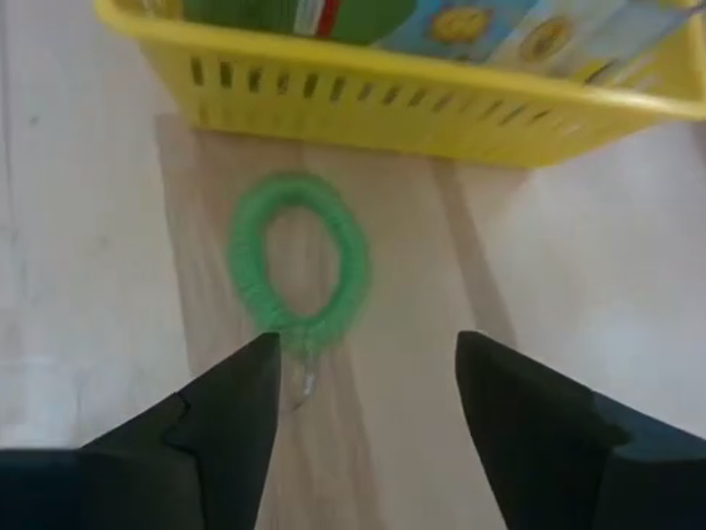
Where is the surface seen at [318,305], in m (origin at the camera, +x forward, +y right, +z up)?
(0.153, -0.011, -0.013)

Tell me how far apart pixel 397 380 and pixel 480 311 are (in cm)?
3.9

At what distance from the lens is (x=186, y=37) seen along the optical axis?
4.05 inches

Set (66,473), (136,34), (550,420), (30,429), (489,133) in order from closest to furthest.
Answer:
(66,473), (550,420), (136,34), (30,429), (489,133)

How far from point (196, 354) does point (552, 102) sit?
0.121 m

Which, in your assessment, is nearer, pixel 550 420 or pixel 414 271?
pixel 550 420

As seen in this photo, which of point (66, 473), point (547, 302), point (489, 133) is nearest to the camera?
point (66, 473)

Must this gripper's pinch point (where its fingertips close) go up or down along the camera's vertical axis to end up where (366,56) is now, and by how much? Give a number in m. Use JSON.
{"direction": "up", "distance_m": 0.069}

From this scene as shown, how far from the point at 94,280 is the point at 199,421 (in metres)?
0.095

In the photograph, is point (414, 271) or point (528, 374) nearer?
point (528, 374)

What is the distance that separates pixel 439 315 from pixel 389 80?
0.259 ft

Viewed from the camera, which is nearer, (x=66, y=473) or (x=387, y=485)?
(x=66, y=473)

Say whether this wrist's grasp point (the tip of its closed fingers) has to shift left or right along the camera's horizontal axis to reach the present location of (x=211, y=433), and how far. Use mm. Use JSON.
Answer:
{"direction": "left", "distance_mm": 23}

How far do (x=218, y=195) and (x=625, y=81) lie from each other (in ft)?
0.449

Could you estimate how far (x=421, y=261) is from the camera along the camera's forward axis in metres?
0.166

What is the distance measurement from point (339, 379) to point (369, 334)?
0.017m

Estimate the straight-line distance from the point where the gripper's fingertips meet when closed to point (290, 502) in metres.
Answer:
0.059

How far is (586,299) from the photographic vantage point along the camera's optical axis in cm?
17.8

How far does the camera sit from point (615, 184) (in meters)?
0.196

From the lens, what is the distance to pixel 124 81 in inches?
6.20

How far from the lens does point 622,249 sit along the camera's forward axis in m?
0.188

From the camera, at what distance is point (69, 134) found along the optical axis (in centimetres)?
14.8

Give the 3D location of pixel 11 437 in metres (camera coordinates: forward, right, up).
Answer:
(0.122, -0.092, -0.047)

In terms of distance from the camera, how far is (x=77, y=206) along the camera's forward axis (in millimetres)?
143

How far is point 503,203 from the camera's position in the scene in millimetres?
181

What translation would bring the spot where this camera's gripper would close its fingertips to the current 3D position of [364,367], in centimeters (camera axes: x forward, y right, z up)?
(4.1, -0.2, -1.2)

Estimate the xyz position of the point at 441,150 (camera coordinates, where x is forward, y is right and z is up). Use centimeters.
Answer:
(17.0, 3.1, 4.0)
